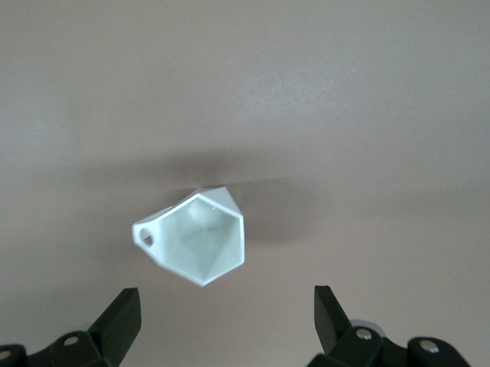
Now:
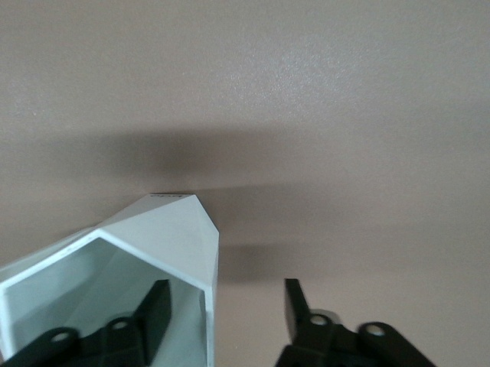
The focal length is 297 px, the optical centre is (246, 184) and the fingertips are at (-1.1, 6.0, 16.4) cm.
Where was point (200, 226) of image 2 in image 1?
[232, 200]
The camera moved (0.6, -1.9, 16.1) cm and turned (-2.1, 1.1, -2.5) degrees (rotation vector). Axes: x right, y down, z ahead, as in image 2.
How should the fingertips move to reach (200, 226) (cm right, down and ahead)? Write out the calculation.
Same point in image 1: (232, 200)
Lens distortion: small
With the camera's turn undone = (232, 200) rotated by (2.1, -1.1, 2.5) degrees = (226, 188)
Shift in y = 188 - 226 = -38 px
Pixels from centre = 188 - 184 = 4 px
Depth = (focal length * move down - pixels from centre * move ahead) / shift = (297 * (-1.9) - 4 * 16.1) / (-38) = (-564.3 - 64.4) / (-38) = -628.7 / (-38) = 16.5 cm
Right of the camera = (x - centre x) * depth / focal length = (200 - 246) * 16.5 / 297 = -2.6 cm
Down from the camera = (y - centre y) * depth / focal length = (226 - 184) * 16.5 / 297 = 2.3 cm
From the fingertips = (right, down, depth) - fingertips = (-2.6, 2.3, 16.5) - (-1.1, 6.0, 16.4) = (-1.5, -3.7, 0.1) cm
Between the fingers? no
